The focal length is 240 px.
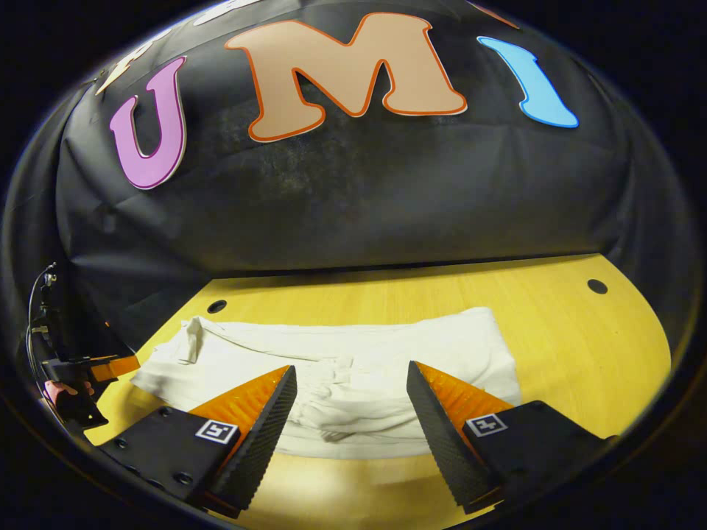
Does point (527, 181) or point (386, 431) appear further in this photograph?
point (527, 181)

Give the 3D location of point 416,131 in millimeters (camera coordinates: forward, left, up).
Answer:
(291, -94, 225)

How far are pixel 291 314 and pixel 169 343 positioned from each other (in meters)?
0.265

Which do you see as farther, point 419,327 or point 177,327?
point 177,327

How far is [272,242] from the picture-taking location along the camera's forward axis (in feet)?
1.378

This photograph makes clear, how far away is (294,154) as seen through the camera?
31.6 centimetres

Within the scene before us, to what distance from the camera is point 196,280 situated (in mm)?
516

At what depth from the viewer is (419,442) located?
0.550ft

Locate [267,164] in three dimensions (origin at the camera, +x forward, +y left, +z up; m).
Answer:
(0.323, 0.132, 0.179)

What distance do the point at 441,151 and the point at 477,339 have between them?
0.316 metres

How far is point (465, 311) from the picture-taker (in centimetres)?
33.1

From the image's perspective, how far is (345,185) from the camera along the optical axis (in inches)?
13.70

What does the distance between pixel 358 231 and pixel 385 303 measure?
148 millimetres

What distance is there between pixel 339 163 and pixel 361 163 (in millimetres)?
32

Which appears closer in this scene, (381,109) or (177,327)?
(381,109)

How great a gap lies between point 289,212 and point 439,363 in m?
0.343

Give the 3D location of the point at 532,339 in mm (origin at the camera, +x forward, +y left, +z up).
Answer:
(255, -263, -120)

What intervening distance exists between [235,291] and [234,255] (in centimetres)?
10.3

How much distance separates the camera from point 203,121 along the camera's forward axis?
261 millimetres

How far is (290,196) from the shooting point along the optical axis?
35.9 cm

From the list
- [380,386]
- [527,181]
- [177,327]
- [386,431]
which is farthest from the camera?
[177,327]

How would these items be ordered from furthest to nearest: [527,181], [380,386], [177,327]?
[177,327] > [527,181] > [380,386]

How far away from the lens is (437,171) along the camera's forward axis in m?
0.324
